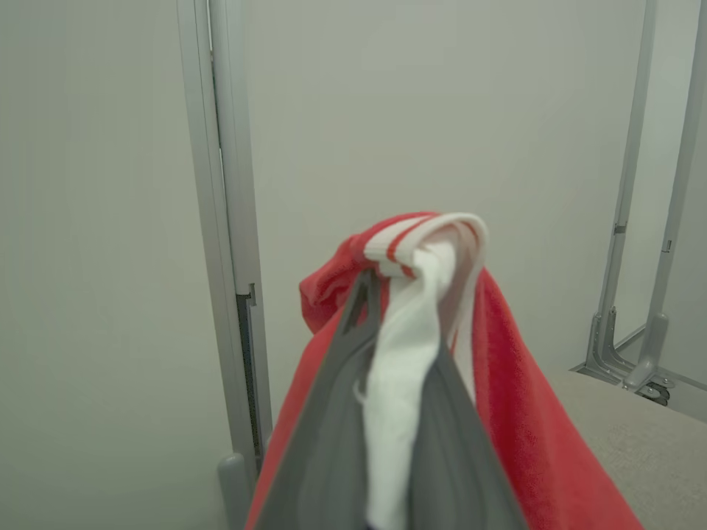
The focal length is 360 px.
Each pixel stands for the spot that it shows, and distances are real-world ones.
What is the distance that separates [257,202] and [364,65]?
9.96 inches

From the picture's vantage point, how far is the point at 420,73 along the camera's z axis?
560mm

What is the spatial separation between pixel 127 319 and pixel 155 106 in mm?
246

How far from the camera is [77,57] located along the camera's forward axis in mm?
377

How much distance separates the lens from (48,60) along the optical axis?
0.367 metres

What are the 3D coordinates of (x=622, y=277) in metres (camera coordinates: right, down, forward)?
(0.796, 0.040, 0.975)

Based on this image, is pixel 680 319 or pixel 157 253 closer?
pixel 157 253

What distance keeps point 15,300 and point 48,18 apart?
284 mm

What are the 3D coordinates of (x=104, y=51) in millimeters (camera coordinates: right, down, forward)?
(-258, -223, 386)

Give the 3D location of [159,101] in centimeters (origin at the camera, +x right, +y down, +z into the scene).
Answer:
(-21.6, -18.4, 41.9)

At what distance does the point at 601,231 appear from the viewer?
3.027 ft

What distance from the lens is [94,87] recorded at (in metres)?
0.389

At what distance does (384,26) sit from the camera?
1.696 ft

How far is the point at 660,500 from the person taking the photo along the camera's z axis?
31.3cm

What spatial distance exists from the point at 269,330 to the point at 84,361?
21.1cm

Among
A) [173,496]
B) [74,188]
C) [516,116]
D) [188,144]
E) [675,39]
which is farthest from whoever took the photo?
[675,39]

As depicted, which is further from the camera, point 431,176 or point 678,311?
point 678,311

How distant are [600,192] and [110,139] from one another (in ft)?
3.405

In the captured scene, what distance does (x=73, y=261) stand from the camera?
412mm

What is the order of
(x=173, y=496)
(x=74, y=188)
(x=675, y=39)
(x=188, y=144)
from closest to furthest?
1. (x=74, y=188)
2. (x=188, y=144)
3. (x=173, y=496)
4. (x=675, y=39)

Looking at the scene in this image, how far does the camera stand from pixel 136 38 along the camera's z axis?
397 mm

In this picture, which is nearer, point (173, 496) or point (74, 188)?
point (74, 188)

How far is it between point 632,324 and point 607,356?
0.554 ft
